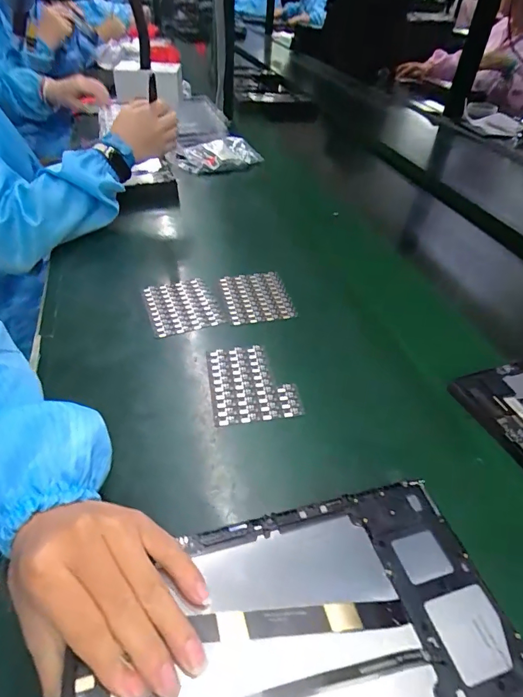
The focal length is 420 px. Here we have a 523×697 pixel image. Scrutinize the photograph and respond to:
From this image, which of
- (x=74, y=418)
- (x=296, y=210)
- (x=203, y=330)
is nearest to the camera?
(x=74, y=418)

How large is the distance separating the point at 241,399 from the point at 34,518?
0.631 ft

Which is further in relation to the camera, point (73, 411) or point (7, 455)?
point (73, 411)

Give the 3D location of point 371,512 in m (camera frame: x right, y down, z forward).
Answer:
(0.076, 0.113, 0.287)

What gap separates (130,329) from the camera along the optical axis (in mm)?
471

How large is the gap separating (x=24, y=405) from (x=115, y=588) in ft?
0.48

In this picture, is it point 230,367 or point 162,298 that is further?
point 162,298

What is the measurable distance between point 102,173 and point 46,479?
0.47m

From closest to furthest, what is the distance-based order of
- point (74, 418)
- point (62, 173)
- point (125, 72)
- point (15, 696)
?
point (15, 696)
point (74, 418)
point (62, 173)
point (125, 72)

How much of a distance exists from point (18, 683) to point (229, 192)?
2.536 feet

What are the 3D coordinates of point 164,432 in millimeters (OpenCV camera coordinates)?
(-88, 76, 377)

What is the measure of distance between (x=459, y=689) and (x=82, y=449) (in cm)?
26.5

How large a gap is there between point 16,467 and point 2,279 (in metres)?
0.56

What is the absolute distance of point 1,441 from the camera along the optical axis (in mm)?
277

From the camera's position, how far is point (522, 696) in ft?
0.72

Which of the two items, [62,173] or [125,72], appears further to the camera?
[125,72]

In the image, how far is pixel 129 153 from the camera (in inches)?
24.26

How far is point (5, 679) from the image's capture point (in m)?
0.23

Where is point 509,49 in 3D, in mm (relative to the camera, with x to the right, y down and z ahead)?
(1059, -1278, 1787)

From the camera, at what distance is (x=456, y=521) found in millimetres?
304

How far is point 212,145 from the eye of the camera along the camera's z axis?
0.89 meters

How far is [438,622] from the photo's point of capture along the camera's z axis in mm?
244

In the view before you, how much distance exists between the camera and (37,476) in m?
0.28
